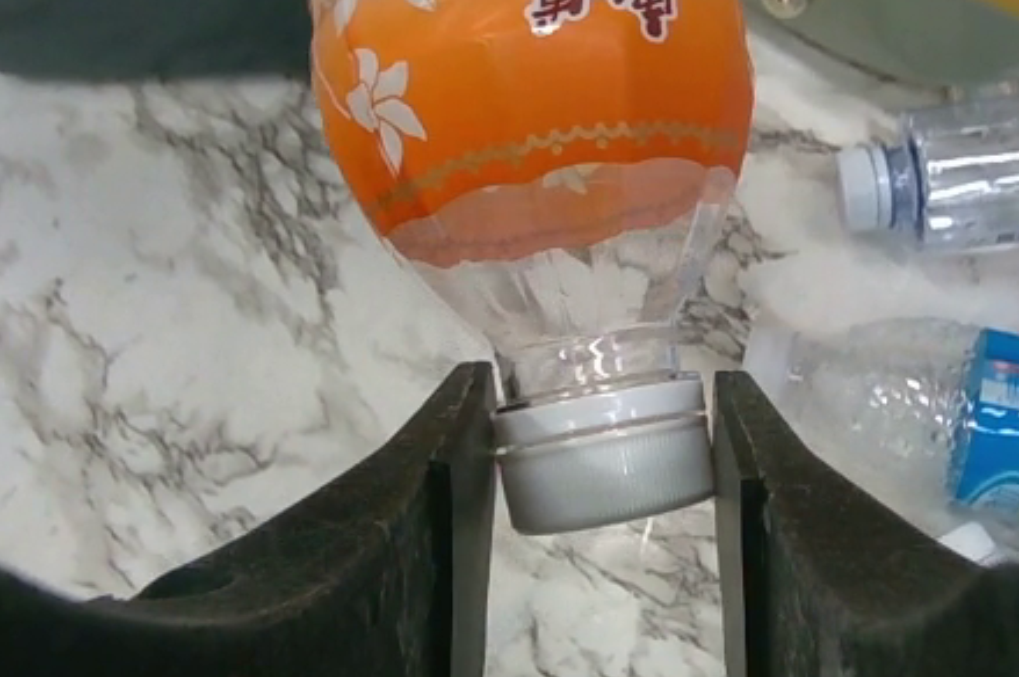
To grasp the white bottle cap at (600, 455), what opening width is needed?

Somewhere near 17 millimeters.

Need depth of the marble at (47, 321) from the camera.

That's 451 millimeters.

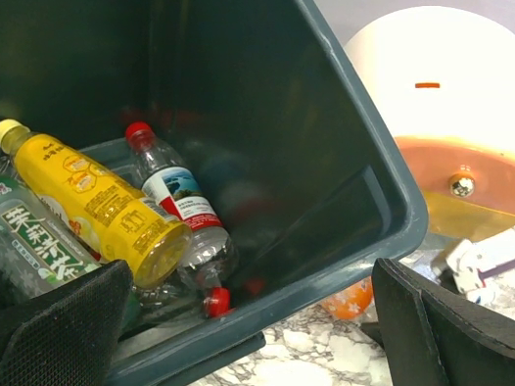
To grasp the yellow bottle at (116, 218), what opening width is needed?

Somewhere near 57 millimeters.

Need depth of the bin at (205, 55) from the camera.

That's 351 millimeters.

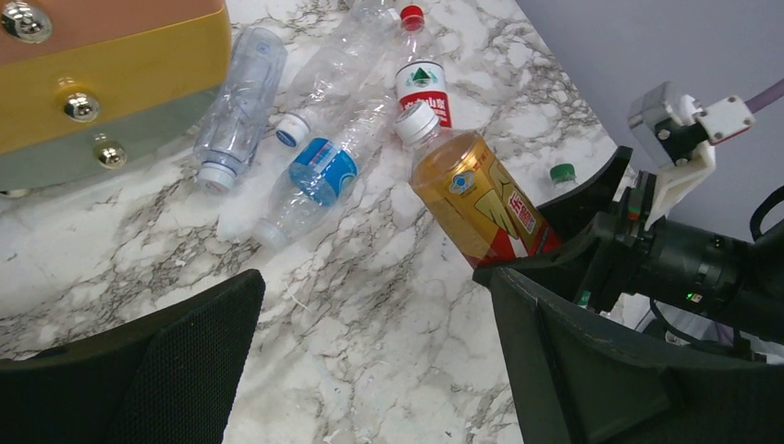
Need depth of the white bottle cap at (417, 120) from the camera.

That's 281 millimeters.

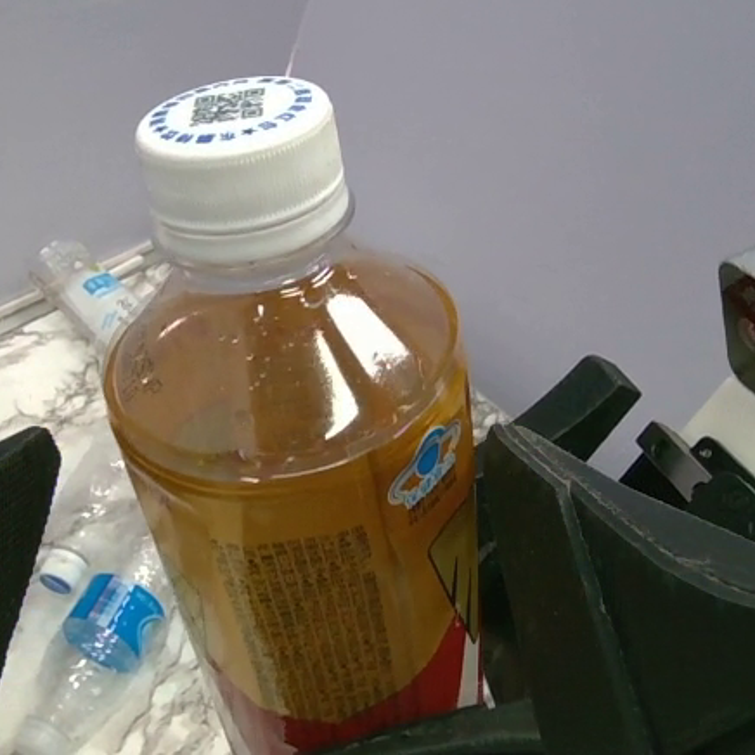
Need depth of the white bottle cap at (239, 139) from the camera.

That's 104 millimeters.

